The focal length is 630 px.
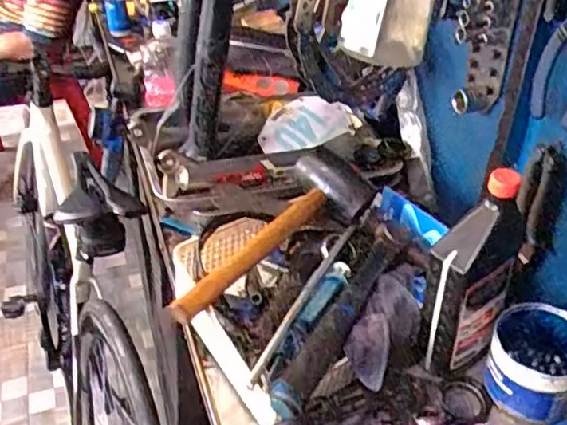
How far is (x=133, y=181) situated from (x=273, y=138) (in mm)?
386

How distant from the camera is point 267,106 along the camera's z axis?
112.1 cm

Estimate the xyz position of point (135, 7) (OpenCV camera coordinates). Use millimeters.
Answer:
(-396, -550, 1664)

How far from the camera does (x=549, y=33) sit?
0.657 meters

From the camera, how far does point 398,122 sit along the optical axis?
1.018 meters

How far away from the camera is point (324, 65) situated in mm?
551

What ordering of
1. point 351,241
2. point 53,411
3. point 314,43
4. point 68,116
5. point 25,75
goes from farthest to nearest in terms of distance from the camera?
point 68,116 > point 53,411 > point 25,75 > point 351,241 > point 314,43

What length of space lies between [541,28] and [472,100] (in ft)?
0.494

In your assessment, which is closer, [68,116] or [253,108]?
[253,108]

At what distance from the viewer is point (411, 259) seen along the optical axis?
83.0 centimetres

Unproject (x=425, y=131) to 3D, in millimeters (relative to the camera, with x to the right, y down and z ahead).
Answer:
(224, -127, 984)

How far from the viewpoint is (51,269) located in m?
1.466

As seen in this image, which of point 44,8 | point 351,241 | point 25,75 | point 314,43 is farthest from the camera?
point 44,8

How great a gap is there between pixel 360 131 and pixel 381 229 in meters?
0.234

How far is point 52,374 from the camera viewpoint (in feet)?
5.662

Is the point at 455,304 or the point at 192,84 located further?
the point at 192,84

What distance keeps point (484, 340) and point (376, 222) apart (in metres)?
0.204

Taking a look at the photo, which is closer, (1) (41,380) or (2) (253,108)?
(2) (253,108)

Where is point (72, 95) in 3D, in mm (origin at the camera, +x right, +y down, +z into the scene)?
(-769, -429, 2278)

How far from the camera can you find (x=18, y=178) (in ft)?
5.696

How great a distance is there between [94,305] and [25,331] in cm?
85.1

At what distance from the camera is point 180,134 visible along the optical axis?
37.06 inches

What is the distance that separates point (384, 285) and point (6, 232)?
69.01 inches
